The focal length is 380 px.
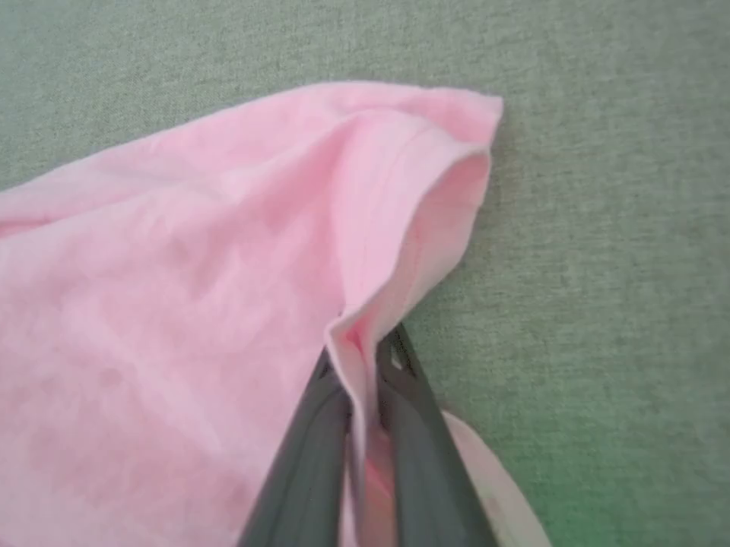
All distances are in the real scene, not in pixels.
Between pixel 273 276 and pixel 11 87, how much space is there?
0.193 metres

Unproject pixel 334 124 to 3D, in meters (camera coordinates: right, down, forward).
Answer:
(-0.008, -0.041, 0.103)

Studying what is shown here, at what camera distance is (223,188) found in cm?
11.2

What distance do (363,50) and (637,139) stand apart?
8.8 centimetres

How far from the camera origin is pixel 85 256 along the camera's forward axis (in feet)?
0.385

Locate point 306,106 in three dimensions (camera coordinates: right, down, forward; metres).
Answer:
(-0.018, -0.051, 0.113)

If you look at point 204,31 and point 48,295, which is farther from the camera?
point 204,31

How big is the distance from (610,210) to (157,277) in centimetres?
12.9

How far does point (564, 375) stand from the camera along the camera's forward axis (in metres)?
0.092

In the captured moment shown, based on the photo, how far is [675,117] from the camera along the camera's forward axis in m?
0.096

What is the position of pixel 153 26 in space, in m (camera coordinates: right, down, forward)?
(-0.093, -0.108, 0.160)

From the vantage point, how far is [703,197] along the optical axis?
91 millimetres

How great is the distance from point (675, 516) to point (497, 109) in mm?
110

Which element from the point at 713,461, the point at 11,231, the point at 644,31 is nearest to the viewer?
the point at 713,461

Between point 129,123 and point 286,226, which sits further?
point 129,123

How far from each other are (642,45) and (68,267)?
7.36 inches

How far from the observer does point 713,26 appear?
0.100 meters

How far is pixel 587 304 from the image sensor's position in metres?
0.093

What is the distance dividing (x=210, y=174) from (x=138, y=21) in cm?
10.9

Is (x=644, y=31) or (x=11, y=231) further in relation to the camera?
(x=11, y=231)

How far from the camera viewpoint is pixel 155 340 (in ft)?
0.367

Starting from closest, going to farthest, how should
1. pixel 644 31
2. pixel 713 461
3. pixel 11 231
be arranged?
pixel 713 461, pixel 644 31, pixel 11 231

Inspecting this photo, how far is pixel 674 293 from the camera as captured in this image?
3.48 inches
